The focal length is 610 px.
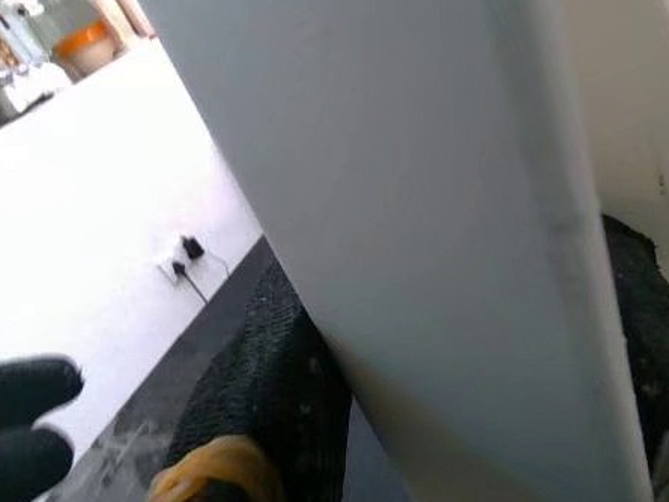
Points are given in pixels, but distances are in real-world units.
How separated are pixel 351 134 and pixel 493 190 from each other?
1.6 cm

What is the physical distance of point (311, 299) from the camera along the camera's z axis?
0.211ft

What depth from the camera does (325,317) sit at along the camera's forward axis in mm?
65

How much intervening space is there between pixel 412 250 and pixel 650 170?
0.04m

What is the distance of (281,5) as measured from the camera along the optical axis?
0.199ft

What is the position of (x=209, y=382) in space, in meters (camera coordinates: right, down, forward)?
(-0.013, 0.014, 0.068)

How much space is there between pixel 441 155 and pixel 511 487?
0.120ft

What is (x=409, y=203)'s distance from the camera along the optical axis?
0.06 meters

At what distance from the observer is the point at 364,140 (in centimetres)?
6.3

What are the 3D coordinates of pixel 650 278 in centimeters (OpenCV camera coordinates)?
(3.8, 0.3, 6.9)

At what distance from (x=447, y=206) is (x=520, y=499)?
0.03 m

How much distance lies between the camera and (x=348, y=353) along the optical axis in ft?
0.22

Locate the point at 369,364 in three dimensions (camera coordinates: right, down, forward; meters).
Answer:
(0.004, 0.012, 0.066)

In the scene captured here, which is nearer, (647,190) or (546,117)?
(546,117)

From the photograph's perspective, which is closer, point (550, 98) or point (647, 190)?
point (550, 98)

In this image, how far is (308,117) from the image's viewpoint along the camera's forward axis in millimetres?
65

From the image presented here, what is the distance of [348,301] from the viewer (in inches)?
2.43

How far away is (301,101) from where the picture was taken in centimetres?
6.5
